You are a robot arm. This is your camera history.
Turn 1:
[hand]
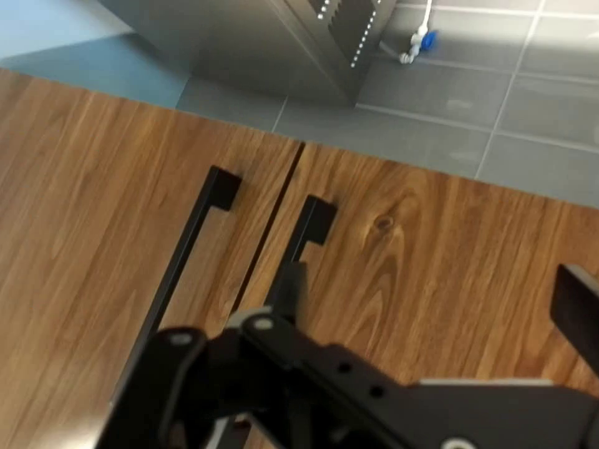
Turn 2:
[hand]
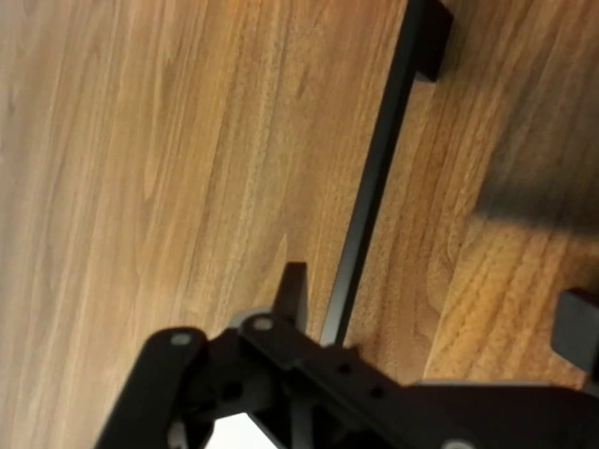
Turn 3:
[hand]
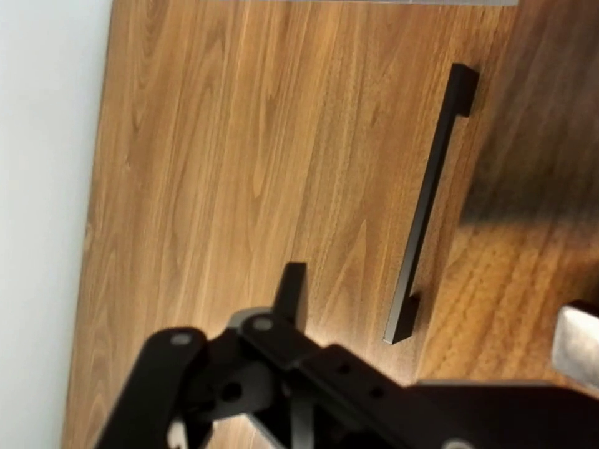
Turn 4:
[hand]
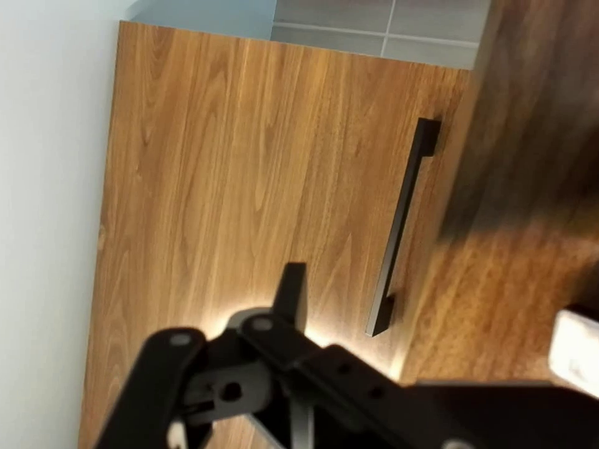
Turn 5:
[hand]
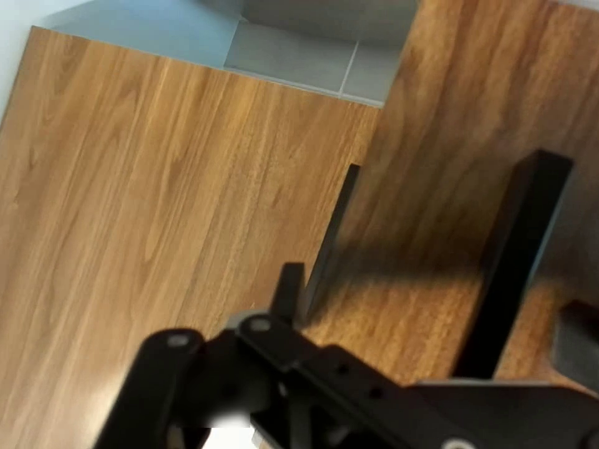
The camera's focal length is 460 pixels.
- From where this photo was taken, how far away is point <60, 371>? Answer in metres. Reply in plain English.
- Around 0.514m.
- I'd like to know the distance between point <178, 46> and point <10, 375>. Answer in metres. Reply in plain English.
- Straight line: 0.586m.
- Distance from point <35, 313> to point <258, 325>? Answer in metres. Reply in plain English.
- I'd say 0.528m.
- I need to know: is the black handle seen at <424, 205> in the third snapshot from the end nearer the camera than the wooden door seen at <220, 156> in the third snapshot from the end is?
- yes
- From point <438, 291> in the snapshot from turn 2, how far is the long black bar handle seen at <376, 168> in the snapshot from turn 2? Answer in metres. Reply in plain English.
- About 0.073m.
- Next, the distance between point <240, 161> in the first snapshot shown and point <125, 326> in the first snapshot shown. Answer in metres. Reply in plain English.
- 0.194m or so.
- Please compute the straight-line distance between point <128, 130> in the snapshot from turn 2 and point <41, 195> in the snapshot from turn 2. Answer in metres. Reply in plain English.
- Just about 0.141m.
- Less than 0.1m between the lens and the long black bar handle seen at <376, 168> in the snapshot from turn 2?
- no
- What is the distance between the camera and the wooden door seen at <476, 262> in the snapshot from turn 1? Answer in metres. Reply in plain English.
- Somewhere near 0.298m.
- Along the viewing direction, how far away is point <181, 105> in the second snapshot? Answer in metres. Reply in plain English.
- Estimated at 0.346m.
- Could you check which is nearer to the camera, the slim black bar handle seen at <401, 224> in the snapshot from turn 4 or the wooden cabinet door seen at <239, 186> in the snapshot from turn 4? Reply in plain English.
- Closer: the slim black bar handle
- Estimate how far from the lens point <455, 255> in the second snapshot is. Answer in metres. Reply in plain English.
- I'd say 0.227m.
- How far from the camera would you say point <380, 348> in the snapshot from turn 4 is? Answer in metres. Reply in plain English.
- Around 0.485m.
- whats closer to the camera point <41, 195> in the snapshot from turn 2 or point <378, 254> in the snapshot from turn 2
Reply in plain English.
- Pretty sure it's point <378, 254> in the snapshot from turn 2.
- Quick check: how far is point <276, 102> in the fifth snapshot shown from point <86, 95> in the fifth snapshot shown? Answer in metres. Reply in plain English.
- Somewhere around 0.268m.
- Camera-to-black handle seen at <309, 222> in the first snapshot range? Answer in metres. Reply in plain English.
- 0.346m.
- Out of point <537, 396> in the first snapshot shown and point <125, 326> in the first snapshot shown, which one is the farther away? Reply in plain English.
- point <125, 326> in the first snapshot shown
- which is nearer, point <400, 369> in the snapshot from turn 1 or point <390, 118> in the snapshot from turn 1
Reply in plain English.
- Point <400, 369> in the snapshot from turn 1 is closer to the camera.
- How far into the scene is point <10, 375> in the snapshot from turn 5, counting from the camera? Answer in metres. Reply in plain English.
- 0.559m.
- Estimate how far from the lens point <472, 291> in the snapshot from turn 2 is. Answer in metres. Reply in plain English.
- 0.223m.
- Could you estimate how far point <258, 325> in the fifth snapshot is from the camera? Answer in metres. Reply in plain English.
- About 0.113m.
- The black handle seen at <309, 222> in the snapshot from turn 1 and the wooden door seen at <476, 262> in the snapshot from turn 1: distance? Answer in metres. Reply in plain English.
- I'd say 0.123m.
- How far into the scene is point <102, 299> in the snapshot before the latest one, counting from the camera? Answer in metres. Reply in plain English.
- Maybe 0.804m.
